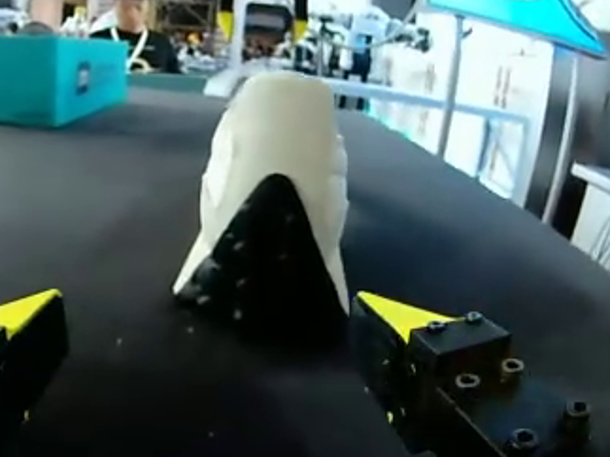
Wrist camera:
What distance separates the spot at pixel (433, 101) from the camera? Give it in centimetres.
~224.1 centimetres
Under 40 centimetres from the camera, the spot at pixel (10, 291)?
yes
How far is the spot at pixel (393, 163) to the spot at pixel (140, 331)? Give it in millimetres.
~496 millimetres
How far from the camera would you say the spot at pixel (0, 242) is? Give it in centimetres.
~20.6 centimetres
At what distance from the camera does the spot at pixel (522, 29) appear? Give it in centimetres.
~142.3 centimetres
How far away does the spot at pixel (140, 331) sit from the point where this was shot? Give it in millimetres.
~178 millimetres
